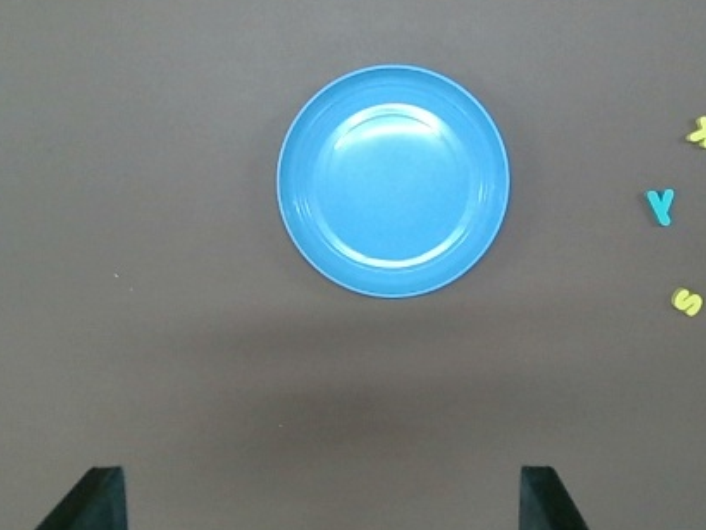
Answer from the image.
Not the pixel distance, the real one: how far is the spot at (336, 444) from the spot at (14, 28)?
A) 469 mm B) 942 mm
A

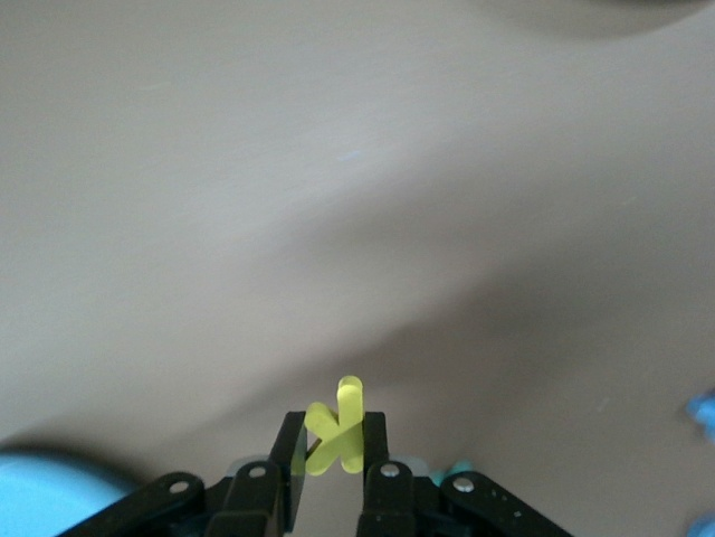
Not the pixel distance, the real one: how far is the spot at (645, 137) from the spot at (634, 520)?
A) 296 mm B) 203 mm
B

